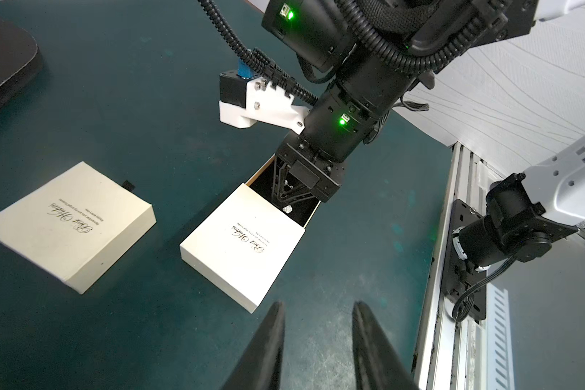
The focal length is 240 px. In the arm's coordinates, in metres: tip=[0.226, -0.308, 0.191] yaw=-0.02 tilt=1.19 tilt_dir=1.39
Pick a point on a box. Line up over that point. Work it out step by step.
Box: at (75, 224)
Where the gripper would land: (252, 359)
Gap right in the image ~ -0.165 m
Gap up in the image ~ 0.081 m
Image right, in the arm's axes = (cos(yaw), sin(yaw)) = (cos(-0.02), sin(-0.02)) = (1.000, -0.020)
Image up, in the arm's axes = (-sin(yaw), cos(yaw)) = (0.020, 1.000)
Move = gap right * image right + gap up * image up = -0.165 * (1.000, -0.020) + 0.081 * (0.020, 1.000) = (-0.163, 0.084) m
New position = tip + move = (0.226, -0.308) + (-0.163, 0.084) = (0.063, -0.224) m
Length of the move = sqrt((-0.163)**2 + 0.084**2) = 0.183 m
Lined up to begin with (within 0.02 m)? 0.183 >= 0.02, so no
